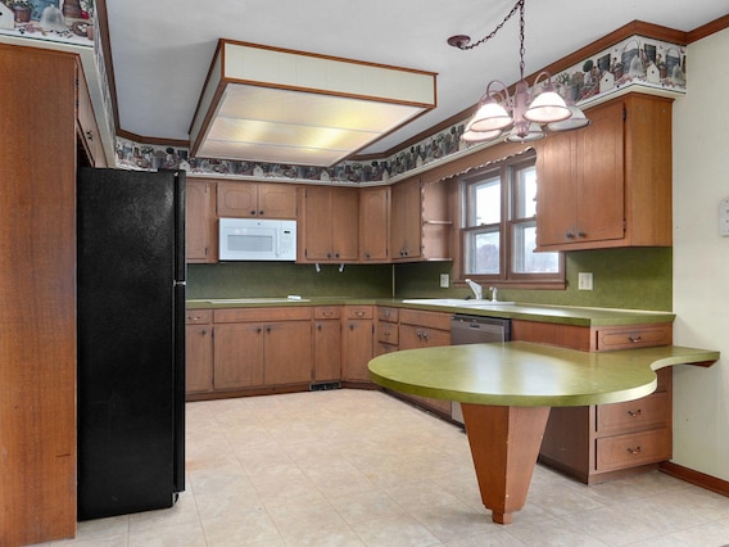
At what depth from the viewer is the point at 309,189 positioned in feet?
17.5

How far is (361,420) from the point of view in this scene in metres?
3.98

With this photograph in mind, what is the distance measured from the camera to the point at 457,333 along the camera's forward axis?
146 inches

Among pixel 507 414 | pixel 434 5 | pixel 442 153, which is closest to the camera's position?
pixel 507 414

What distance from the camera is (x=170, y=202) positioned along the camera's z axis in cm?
250

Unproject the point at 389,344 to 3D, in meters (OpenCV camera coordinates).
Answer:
(0.23, 0.65, 4.85)

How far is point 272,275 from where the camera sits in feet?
18.0

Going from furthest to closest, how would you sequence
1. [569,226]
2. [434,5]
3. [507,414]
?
[569,226] → [434,5] → [507,414]

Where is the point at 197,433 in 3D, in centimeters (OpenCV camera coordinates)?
(-117, 112, 365)

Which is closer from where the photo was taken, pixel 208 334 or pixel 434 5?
pixel 434 5

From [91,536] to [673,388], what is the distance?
303 centimetres

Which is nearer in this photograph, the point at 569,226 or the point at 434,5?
the point at 434,5

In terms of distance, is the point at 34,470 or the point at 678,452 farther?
the point at 678,452

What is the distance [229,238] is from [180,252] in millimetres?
2456

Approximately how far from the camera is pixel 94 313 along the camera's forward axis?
2.36 metres

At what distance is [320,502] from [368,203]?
11.4 feet

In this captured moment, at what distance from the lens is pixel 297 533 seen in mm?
2244

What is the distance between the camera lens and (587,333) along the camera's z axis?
2751mm

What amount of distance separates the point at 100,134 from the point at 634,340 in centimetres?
354

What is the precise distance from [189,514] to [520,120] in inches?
90.5

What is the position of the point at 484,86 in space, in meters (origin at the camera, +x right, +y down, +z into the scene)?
(0.82, -1.27, 3.62)

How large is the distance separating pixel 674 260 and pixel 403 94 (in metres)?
1.82

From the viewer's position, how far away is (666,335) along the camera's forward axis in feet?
9.75
